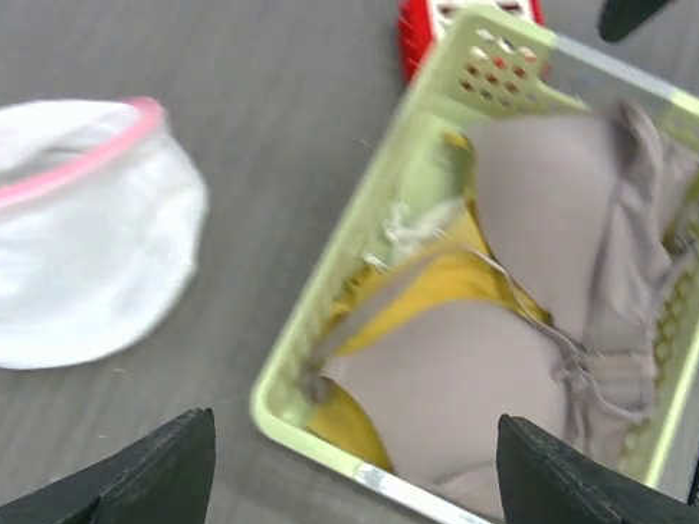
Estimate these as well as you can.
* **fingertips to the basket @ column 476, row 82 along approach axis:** 33.6 centimeters.
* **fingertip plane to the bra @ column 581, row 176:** 24.8 centimeters.
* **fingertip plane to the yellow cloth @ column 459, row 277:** 20.2 centimeters.
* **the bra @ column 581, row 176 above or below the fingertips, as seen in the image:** Above.
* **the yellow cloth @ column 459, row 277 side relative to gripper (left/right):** Right.
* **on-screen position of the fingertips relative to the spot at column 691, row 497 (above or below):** Above.
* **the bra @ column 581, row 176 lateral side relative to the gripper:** Right.
